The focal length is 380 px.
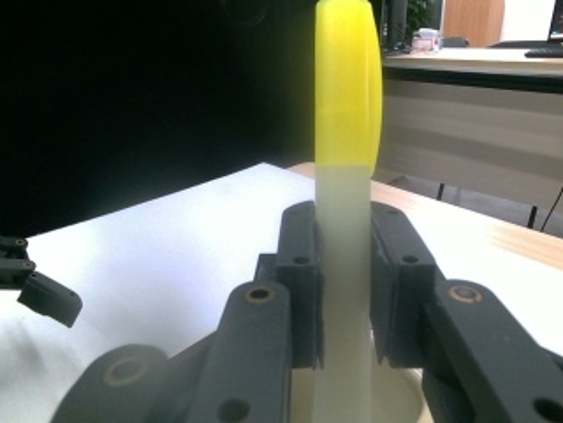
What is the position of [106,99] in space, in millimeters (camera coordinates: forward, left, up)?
(1027, 454, 292)

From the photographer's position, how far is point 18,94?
918 millimetres

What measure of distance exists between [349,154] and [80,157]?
1.071m

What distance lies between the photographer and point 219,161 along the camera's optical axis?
1.226 metres

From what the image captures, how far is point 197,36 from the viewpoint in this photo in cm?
113.8

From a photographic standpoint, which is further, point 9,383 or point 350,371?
point 9,383

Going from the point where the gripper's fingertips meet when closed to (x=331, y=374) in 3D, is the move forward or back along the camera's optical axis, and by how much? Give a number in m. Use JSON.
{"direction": "back", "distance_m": 0.022}

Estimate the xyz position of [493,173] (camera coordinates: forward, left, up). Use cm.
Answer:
(135.3, -78.1, 13.9)

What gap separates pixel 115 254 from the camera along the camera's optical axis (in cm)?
41.7

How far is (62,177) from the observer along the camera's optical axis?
995 mm

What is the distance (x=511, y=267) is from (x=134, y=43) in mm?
1057

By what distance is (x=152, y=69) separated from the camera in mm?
1080

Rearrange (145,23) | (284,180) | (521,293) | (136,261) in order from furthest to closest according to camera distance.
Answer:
(145,23)
(284,180)
(136,261)
(521,293)

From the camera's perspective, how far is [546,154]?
3.940 feet

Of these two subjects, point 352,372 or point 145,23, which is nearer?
point 352,372

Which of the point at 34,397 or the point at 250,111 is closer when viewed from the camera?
the point at 34,397

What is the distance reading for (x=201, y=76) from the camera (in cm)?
116.1

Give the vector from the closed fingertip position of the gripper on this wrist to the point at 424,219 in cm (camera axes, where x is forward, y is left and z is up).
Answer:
(31.7, -14.8, -0.3)

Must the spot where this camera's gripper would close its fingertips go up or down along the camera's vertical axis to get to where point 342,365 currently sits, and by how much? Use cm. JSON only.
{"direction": "down", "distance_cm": 3.0}

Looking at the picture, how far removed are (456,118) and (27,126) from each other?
1335 mm

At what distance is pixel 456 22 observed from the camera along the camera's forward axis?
3270 mm

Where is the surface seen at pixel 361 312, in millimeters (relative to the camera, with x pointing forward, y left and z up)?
(88, -19, -23)

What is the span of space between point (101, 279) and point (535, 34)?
3.729 meters

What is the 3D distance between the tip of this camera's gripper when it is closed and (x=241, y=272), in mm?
264

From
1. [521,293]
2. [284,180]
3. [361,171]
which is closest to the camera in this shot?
[361,171]

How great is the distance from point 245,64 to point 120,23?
374 millimetres

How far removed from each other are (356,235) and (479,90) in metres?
1.439
